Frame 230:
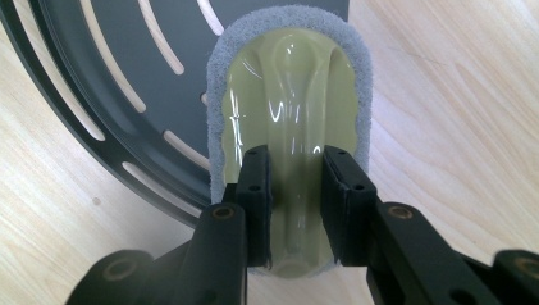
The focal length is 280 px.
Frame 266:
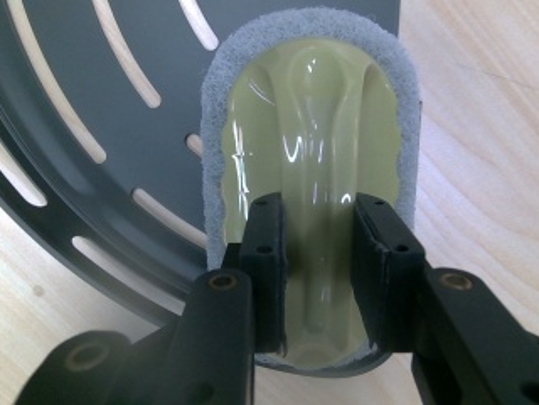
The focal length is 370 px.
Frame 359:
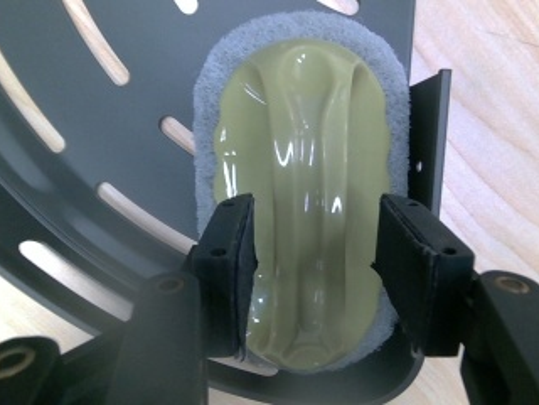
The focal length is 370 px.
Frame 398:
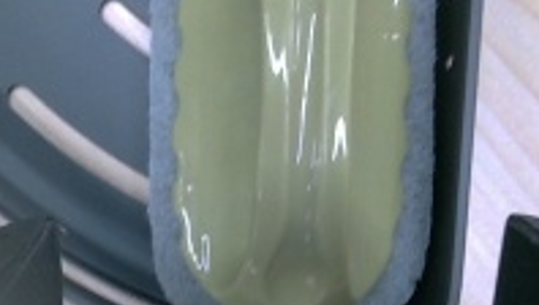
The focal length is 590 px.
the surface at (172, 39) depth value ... 16.1 centimeters
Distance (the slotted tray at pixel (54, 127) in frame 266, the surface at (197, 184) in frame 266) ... 7.8 centimeters
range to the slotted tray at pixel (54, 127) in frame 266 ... 18.9 centimeters
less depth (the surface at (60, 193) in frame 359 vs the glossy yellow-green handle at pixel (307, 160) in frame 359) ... the glossy yellow-green handle at pixel (307, 160) in frame 359
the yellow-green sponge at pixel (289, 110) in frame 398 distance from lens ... 14.5 centimeters
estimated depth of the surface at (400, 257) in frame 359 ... 8.4 centimeters
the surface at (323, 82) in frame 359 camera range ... 9.7 centimeters
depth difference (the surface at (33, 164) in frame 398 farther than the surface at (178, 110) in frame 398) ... 3.0 centimeters
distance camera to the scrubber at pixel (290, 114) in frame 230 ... 9.6 centimeters
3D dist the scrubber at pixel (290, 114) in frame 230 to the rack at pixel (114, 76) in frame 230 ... 16.7 centimeters
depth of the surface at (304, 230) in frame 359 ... 9.8 centimeters
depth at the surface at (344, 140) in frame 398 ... 14.7 centimeters
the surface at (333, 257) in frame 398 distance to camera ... 14.8 centimeters
